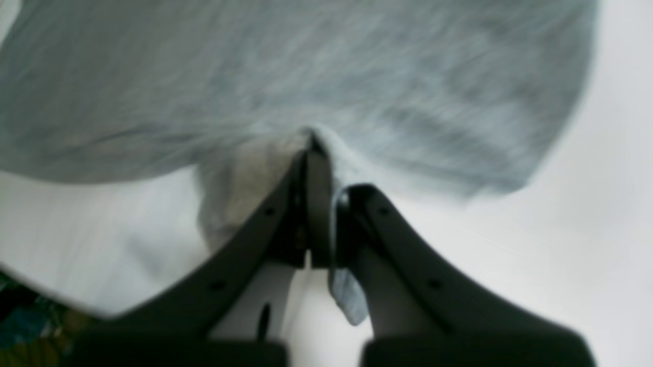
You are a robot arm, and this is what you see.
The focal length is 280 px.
Give me the depth of point (502, 285).
A. 6.9 centimeters B. 16.5 centimeters C. 10.7 centimeters
=> B
Of point (248, 278) and point (604, 44), which one is farther from the camera?
A. point (248, 278) B. point (604, 44)
=> B
How far into the scene is point (429, 128), counting from the camera?
A. 11.6 centimeters B. 18.9 centimeters
=> B
Which has the lower depth value, point (92, 198) or point (529, 105)?
A. point (529, 105) B. point (92, 198)
=> A
Report the depth value at point (124, 97).
A. 55.5 centimeters B. 27.0 centimeters
=> B
how far is point (429, 128) from point (502, 285) in real life
A. 7.0 centimeters B. 16.1 centimeters C. 24.5 centimeters D. 10.6 centimeters
=> D
